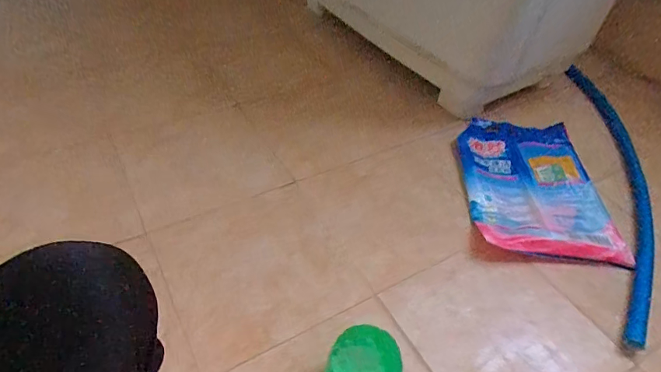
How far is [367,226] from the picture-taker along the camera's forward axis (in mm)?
869

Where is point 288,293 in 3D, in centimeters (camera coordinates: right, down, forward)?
(-7.1, 18.3, 73.9)

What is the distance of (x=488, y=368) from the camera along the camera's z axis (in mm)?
662

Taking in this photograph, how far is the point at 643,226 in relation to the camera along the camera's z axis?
89.9 cm

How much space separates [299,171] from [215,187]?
19.4cm

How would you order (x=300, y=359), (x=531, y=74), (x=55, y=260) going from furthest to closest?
(x=531, y=74) → (x=300, y=359) → (x=55, y=260)

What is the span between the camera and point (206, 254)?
79.4 cm

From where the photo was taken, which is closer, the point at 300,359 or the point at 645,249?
the point at 300,359

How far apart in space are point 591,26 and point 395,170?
0.711 m

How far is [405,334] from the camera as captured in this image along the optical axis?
69.0cm

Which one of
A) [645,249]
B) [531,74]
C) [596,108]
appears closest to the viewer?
[645,249]

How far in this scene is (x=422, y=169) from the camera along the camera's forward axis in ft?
3.249

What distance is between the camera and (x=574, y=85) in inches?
50.18

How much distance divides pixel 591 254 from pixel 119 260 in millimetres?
832

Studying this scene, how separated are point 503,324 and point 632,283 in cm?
28.3

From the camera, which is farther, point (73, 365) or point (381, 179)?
point (381, 179)

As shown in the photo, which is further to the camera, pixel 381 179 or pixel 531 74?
pixel 531 74

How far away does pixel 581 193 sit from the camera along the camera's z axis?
0.949 metres

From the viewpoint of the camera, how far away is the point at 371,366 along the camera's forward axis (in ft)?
1.837

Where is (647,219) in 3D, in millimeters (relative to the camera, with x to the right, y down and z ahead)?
(668, 70, 919)

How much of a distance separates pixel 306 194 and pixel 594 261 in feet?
1.859

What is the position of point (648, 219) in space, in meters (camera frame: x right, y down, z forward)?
(0.673, 0.070, 0.920)

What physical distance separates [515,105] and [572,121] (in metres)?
0.161
